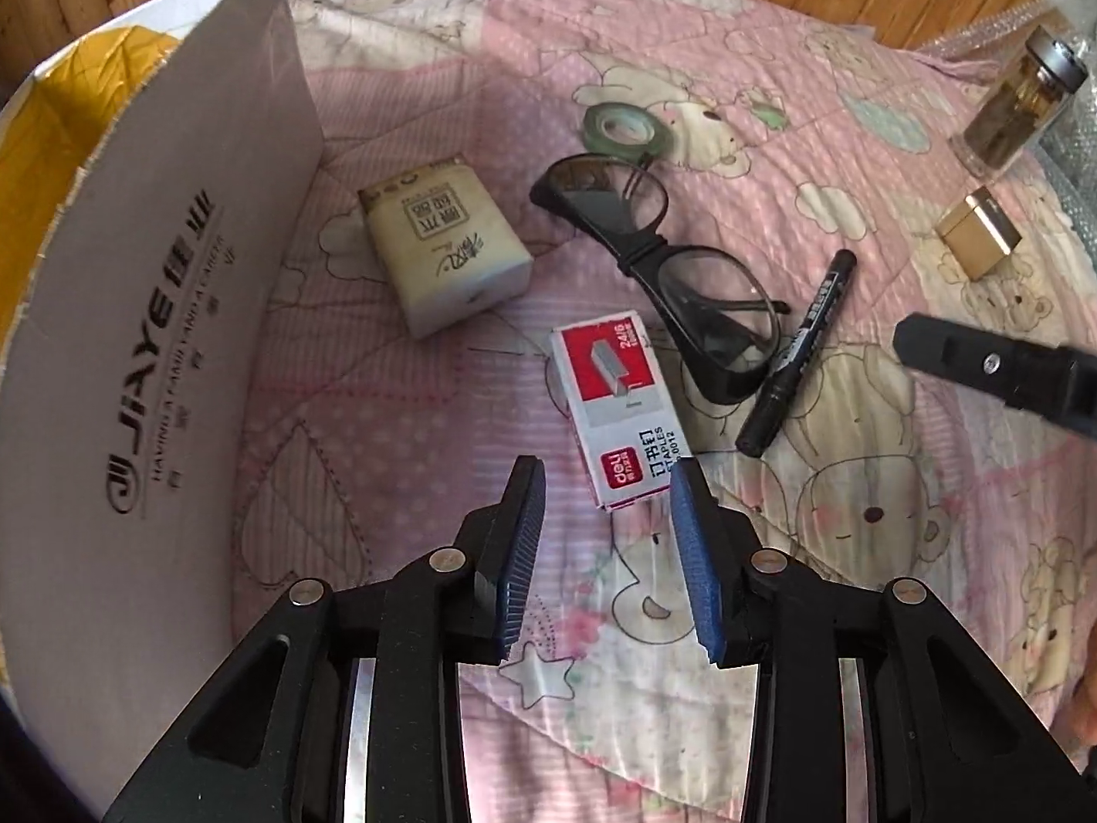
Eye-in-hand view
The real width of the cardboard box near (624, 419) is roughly 4 centimetres.
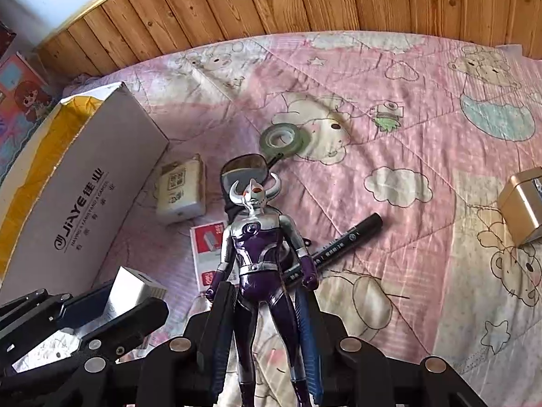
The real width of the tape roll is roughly 5 centimetres.
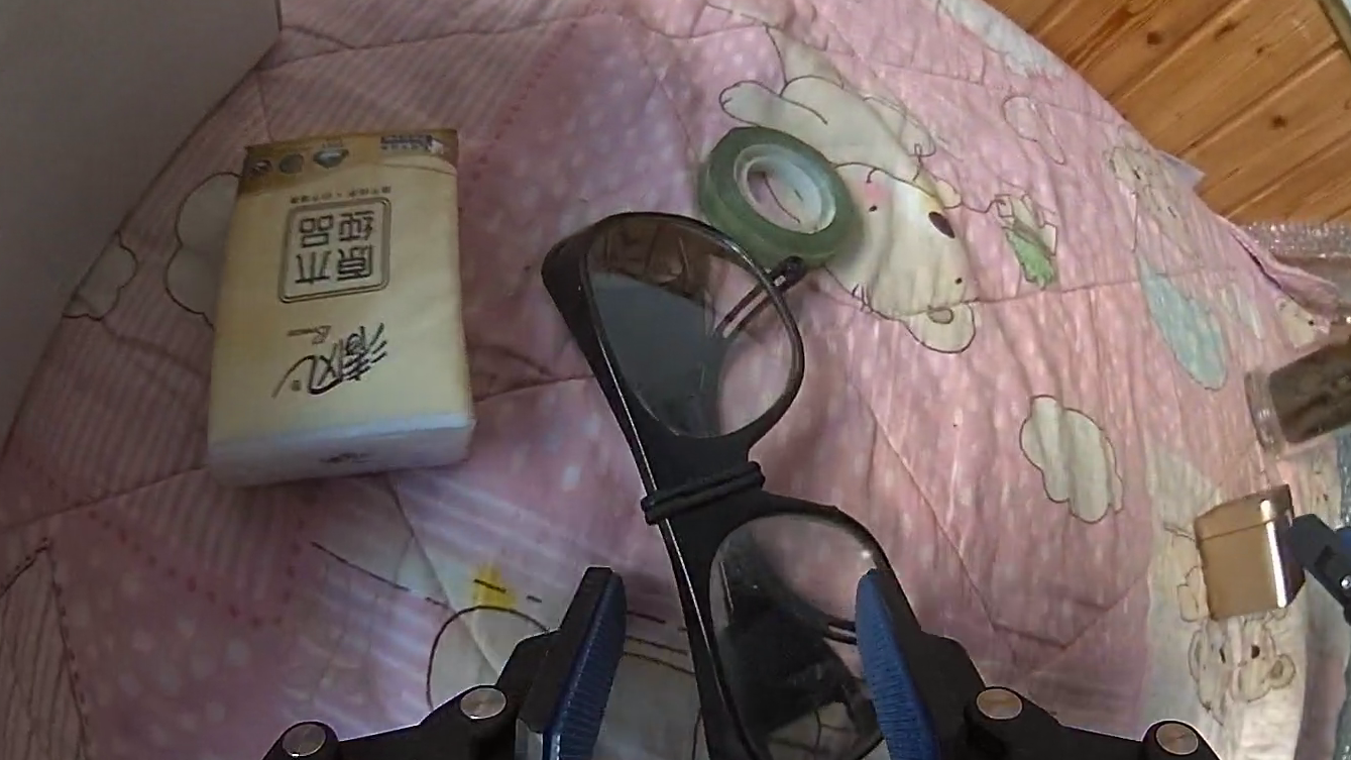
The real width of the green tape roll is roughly 5 centimetres.
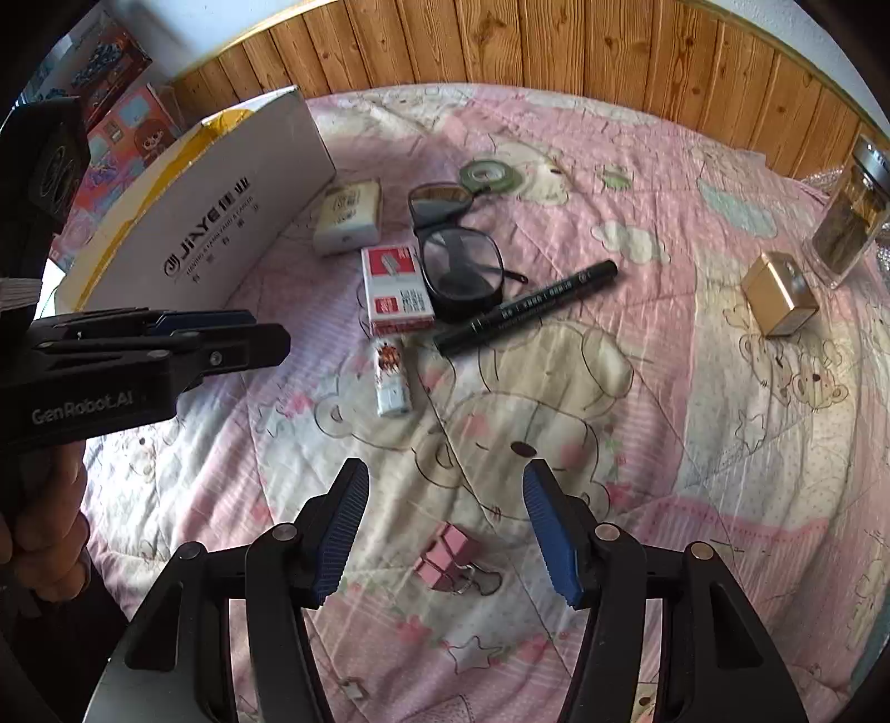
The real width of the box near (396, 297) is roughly 4 centimetres.
